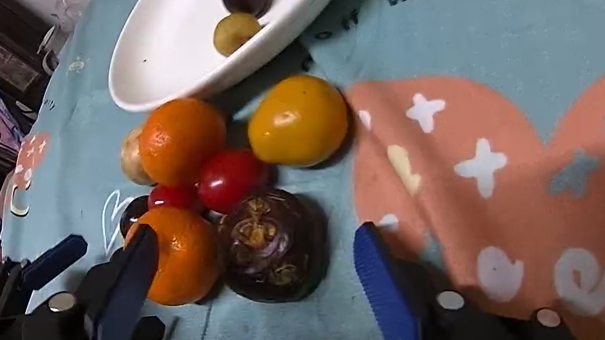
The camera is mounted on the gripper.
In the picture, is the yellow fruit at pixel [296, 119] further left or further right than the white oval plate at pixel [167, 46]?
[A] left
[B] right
B
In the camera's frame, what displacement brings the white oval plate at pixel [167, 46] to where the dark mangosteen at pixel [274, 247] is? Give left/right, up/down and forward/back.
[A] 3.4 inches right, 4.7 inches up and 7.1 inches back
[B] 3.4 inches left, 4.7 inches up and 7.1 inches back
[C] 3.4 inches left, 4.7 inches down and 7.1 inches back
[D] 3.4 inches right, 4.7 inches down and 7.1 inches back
D
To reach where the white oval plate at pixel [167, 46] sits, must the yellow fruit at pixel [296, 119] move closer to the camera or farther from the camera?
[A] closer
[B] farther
B
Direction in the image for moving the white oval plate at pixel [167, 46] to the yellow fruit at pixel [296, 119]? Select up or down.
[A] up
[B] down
B
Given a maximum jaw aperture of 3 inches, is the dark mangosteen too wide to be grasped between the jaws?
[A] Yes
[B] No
B
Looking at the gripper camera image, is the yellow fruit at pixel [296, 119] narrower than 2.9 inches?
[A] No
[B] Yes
B
